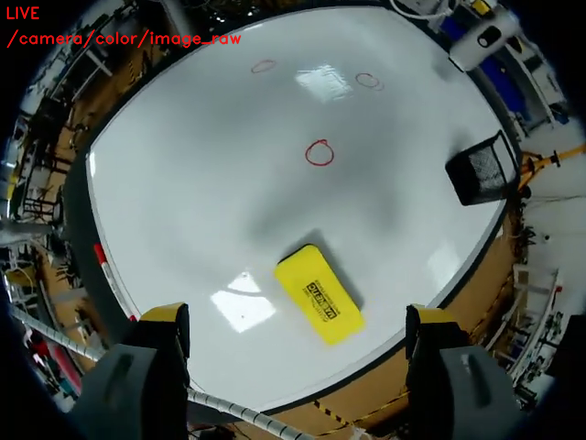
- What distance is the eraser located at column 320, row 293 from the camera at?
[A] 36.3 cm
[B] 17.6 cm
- [B] 17.6 cm
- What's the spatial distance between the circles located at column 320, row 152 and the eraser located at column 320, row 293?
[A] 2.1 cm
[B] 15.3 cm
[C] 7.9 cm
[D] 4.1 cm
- [B] 15.3 cm
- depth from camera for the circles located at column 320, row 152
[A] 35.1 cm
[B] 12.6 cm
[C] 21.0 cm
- [C] 21.0 cm
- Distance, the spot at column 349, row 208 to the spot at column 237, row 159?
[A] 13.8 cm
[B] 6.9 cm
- [A] 13.8 cm
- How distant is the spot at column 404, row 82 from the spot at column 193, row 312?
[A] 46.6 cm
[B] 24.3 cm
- [A] 46.6 cm
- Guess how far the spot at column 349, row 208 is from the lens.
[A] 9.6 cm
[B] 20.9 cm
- [B] 20.9 cm
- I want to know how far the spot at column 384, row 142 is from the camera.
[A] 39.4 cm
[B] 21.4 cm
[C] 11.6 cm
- [B] 21.4 cm
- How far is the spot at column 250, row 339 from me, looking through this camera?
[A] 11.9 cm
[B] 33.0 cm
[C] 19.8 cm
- [C] 19.8 cm
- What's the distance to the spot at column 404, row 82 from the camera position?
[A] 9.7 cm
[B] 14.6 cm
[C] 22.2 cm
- [C] 22.2 cm
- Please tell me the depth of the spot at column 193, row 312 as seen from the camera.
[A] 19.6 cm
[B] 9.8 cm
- [A] 19.6 cm
